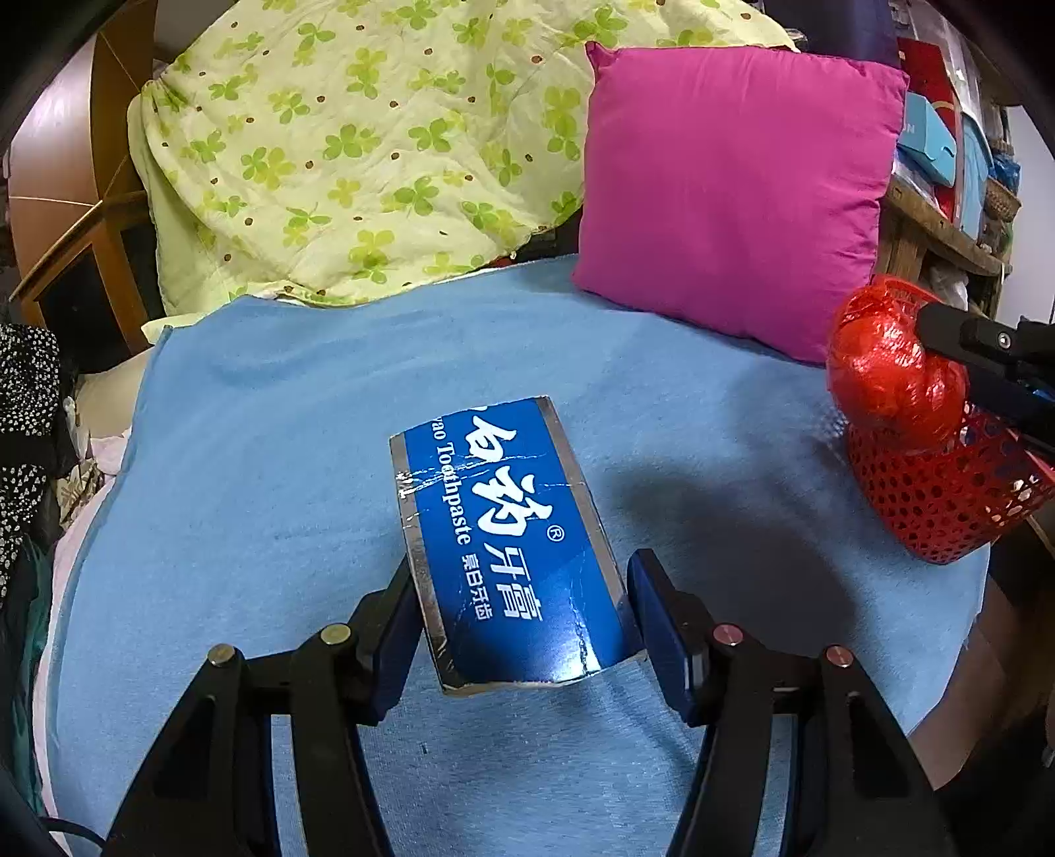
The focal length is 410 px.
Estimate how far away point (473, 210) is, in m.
0.740
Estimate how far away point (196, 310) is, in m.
0.688
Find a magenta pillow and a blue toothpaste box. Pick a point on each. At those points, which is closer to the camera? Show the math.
Magenta pillow: at (738, 171), depth ≈ 27.4 cm
Blue toothpaste box: at (521, 593), depth ≈ 10.2 cm
Comparison: 10.2 < 27.4
Closer: blue toothpaste box
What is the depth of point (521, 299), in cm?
51.9
